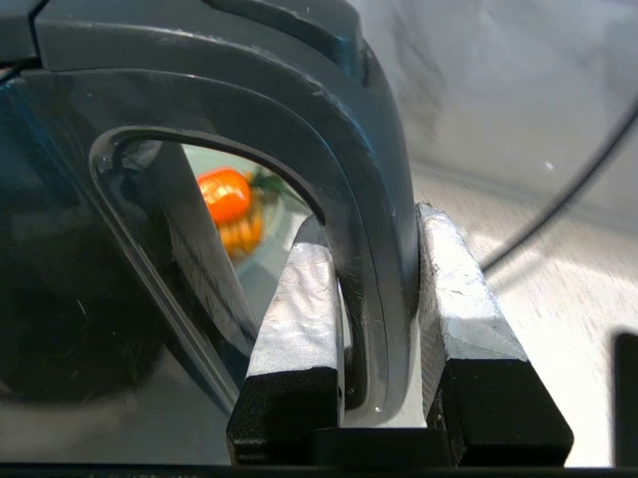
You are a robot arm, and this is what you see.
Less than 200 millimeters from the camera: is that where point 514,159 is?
No.
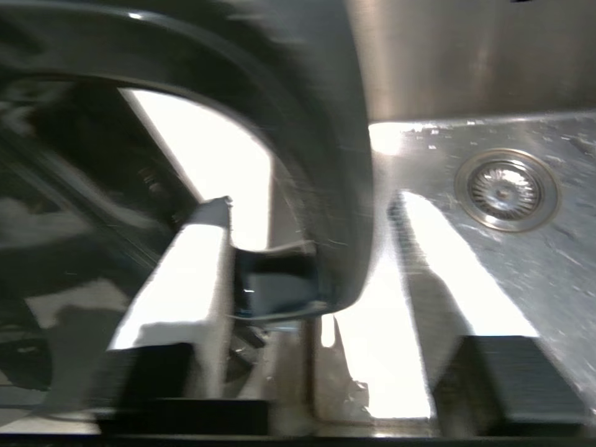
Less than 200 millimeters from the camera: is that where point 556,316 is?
No.
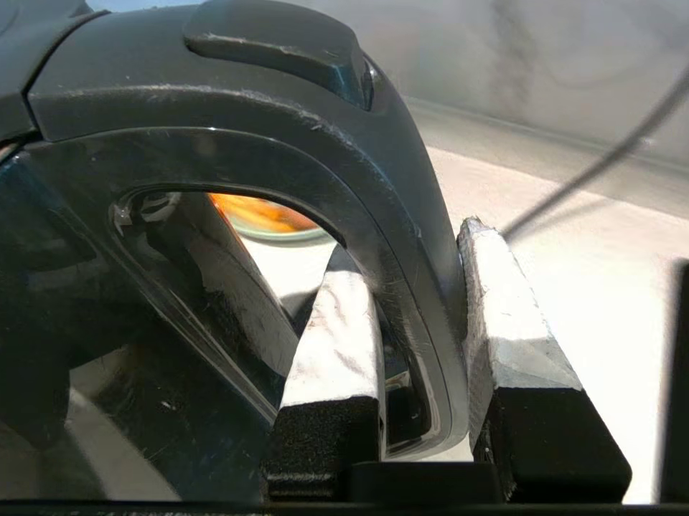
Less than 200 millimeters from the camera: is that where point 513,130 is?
No.
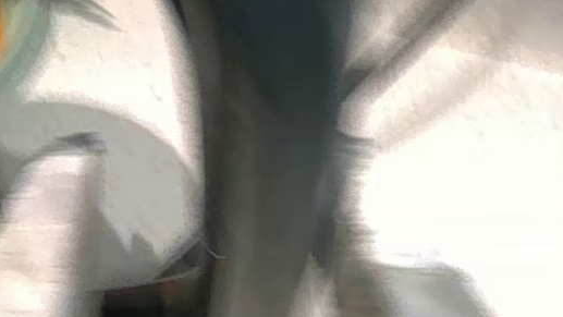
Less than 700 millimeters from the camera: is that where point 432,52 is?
Yes.
